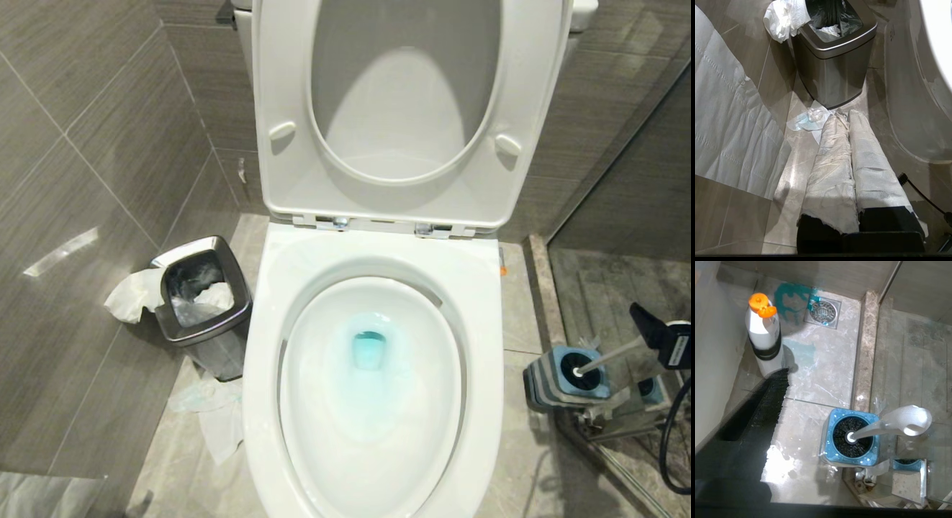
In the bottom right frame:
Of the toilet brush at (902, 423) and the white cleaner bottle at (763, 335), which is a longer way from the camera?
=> The white cleaner bottle
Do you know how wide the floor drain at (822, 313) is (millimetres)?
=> Roughly 94mm
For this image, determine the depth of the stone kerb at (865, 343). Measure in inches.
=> Roughly 26in
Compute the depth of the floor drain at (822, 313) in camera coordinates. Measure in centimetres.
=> Roughly 70cm
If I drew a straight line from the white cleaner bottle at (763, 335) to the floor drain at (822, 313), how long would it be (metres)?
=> Roughly 0.33m
